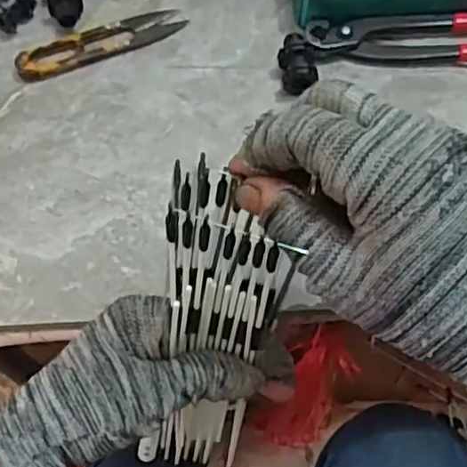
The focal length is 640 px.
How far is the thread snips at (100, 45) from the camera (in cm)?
43.8
